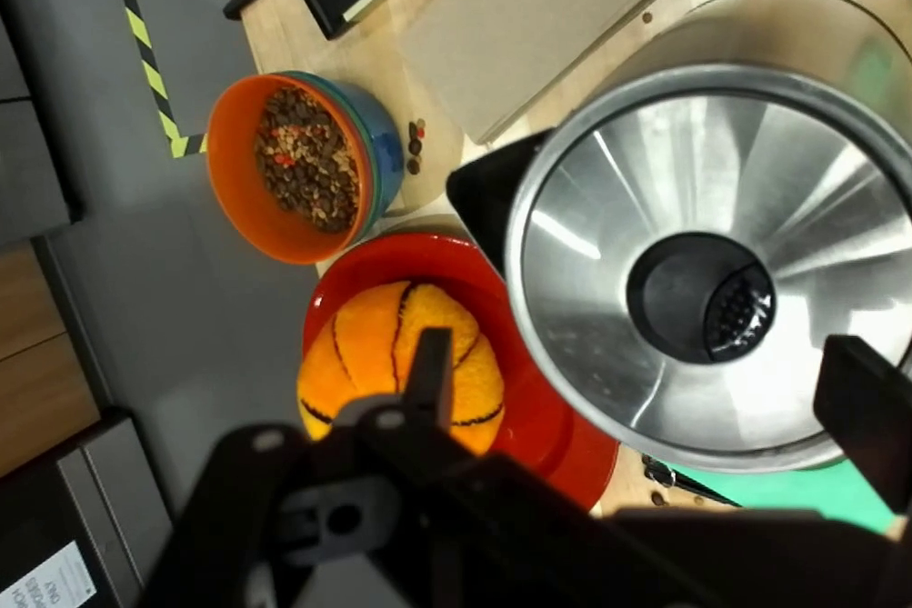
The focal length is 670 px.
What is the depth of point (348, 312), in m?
0.435
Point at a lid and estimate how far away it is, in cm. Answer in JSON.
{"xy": [718, 243], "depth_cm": 16.6}
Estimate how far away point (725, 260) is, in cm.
16.7
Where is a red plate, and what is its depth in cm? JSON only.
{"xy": [548, 438], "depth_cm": 48.5}
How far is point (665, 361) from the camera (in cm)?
18.4
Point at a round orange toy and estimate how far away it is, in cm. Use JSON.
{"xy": [358, 359], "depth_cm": 41.2}
